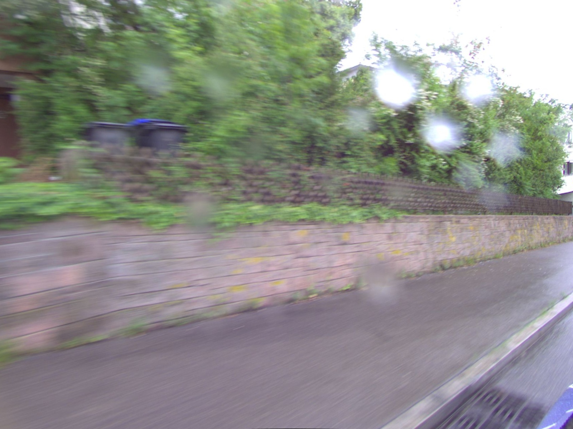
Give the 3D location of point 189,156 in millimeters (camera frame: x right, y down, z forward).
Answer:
(-1150, -668, 4244)

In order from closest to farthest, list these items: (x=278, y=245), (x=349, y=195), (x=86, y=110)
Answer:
(x=278, y=245)
(x=349, y=195)
(x=86, y=110)

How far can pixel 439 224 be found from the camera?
303 inches

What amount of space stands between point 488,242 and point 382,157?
165 inches

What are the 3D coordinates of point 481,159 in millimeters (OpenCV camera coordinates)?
(6160, -1670, 11052)

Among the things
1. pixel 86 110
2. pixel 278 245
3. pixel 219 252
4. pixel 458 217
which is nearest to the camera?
pixel 219 252

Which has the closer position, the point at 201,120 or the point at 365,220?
the point at 201,120

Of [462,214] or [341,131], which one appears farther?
[462,214]

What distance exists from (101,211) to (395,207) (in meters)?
5.45

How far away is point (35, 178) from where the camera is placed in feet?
12.6

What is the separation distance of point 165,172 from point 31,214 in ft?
4.14

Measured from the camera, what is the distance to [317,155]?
6.14 m

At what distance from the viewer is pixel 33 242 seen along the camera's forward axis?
3.11 metres

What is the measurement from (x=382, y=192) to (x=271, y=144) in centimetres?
244

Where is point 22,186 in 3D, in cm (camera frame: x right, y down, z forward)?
(-229, -23, 315)

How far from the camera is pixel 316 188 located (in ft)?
18.4

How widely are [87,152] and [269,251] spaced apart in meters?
2.33

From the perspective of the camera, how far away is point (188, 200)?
13.4 ft

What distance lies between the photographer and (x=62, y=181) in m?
3.85

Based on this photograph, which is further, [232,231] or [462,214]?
[462,214]

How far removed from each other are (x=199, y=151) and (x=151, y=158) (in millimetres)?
573

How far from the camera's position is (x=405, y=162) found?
30.0ft

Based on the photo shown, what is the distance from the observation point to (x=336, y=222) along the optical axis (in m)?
5.51
